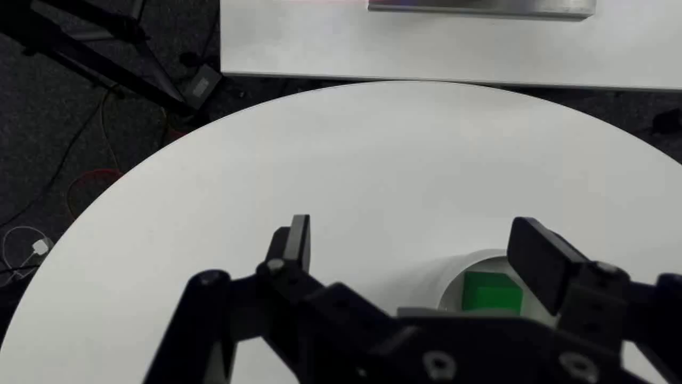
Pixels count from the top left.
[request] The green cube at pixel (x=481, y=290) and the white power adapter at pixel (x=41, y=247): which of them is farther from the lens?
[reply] white power adapter
